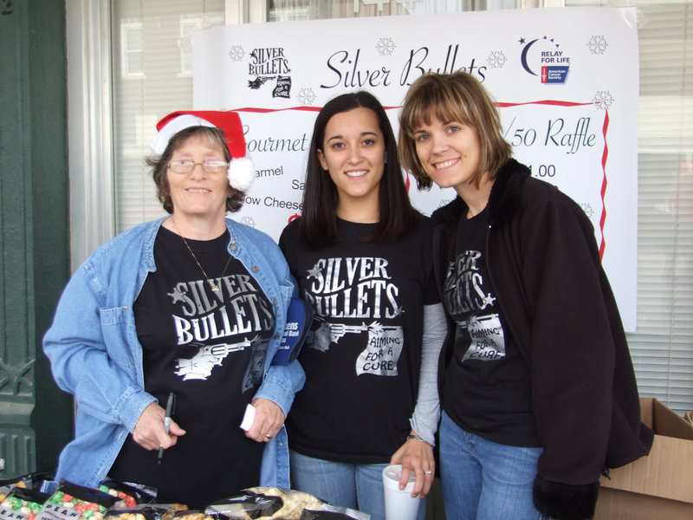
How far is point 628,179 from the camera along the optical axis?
2592mm

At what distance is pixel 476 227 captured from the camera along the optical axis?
62.6 inches

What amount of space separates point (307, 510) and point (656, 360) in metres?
2.33

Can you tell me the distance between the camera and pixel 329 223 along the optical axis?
1902mm

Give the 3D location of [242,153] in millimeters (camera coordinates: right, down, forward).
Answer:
(-363, -369, 1841)

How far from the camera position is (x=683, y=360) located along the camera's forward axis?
2760 mm

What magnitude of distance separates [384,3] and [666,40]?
146 centimetres

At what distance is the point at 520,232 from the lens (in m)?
1.38

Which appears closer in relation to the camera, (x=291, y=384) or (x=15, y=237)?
(x=291, y=384)

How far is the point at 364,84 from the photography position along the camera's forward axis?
2.79m

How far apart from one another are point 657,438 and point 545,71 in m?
1.82

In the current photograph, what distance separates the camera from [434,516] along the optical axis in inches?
112

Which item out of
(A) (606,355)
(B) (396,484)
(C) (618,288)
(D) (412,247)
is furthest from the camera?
(C) (618,288)

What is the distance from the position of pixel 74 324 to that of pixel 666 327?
108 inches

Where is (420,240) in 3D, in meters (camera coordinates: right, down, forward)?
(0.26, -0.07, 1.87)

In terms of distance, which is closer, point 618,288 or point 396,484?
point 396,484

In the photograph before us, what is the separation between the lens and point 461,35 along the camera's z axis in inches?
106

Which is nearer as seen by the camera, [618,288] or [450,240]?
[450,240]

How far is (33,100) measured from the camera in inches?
109

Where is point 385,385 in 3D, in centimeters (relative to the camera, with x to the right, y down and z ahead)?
(13, 42, 176)

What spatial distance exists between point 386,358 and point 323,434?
1.08 ft

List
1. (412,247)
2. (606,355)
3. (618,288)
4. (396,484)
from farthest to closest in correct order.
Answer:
(618,288), (412,247), (396,484), (606,355)

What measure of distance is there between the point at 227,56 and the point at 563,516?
2631 mm
